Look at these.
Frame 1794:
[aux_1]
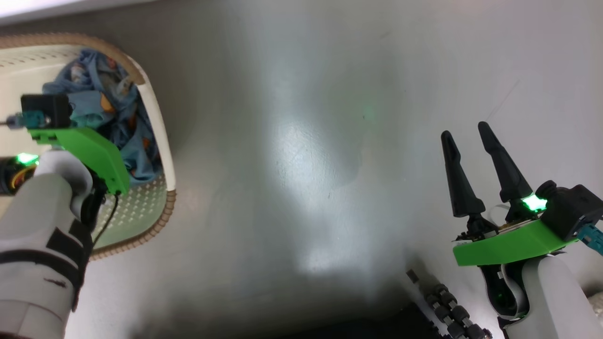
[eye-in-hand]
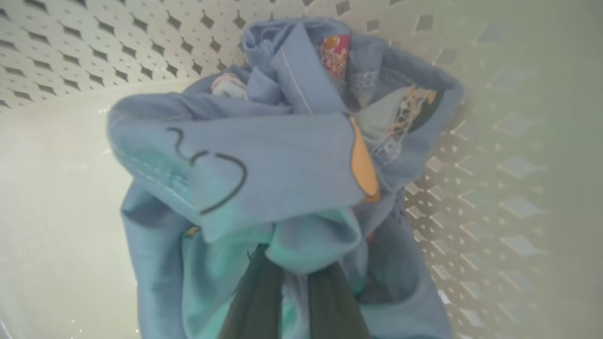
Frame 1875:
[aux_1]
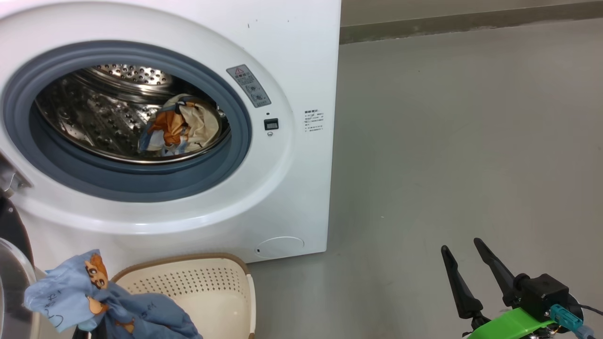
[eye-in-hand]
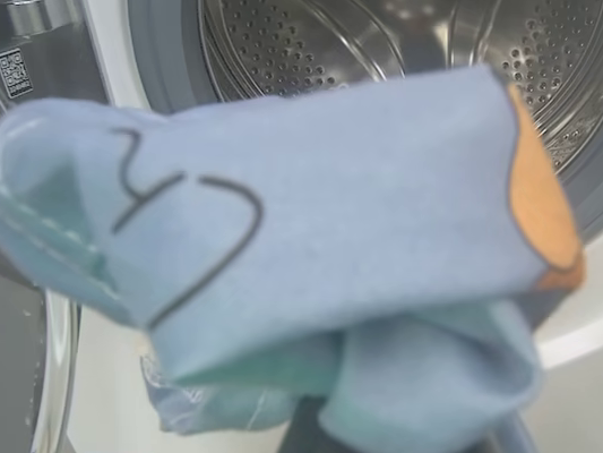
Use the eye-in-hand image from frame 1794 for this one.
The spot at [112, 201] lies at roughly 13.4 centimetres from the camera.
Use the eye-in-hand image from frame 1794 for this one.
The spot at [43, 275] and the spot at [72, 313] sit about 3.1 centimetres from each other.
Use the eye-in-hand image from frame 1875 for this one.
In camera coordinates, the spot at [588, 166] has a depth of 34.4 centimetres.
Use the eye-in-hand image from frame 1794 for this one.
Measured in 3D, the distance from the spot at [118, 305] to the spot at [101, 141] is 10.8 centimetres.
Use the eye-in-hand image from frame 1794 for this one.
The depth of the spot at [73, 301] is 13.7 centimetres.
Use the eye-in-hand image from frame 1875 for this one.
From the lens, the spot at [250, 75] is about 42.1 centimetres away.
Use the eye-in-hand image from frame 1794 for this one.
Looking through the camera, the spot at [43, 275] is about 13.0 centimetres away.
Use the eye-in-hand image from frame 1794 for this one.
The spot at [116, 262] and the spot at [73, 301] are 3.7 centimetres apart.
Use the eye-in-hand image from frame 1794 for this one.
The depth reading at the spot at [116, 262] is 14.1 centimetres.
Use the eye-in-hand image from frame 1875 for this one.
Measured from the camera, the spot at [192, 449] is 49.3 centimetres away.
